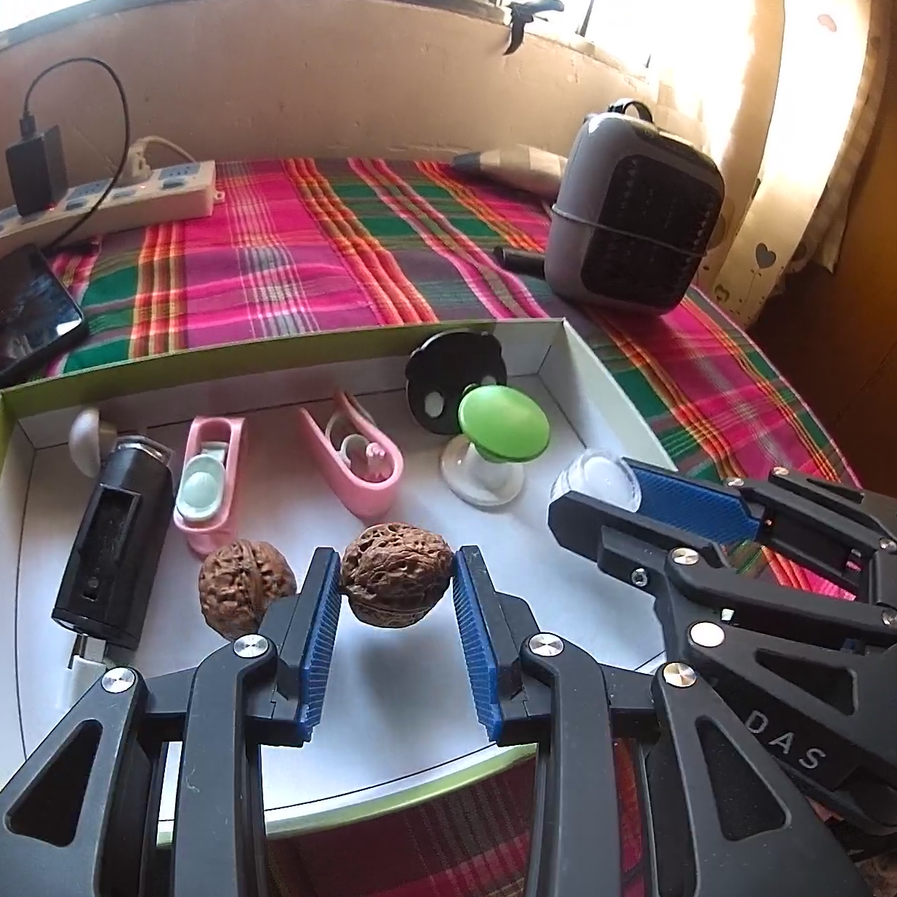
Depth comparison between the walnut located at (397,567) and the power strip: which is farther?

The power strip, by depth.

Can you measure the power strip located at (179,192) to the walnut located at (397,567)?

Estimated: 30.7 cm.

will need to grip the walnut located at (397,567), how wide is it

About 2.7 cm across.

